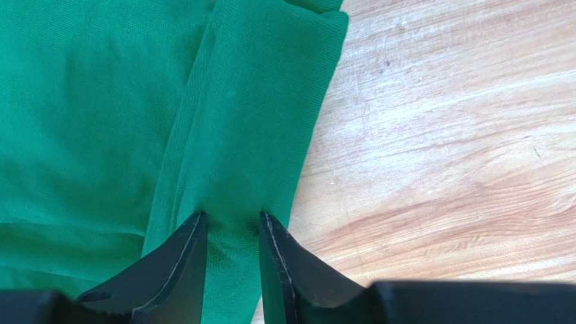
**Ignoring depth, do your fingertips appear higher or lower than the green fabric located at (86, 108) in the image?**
The fingertips are lower in the image.

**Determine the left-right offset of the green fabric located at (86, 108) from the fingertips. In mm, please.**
I'd say 61 mm left.

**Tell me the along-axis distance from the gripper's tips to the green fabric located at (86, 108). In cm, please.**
About 4.2 cm, forward only.

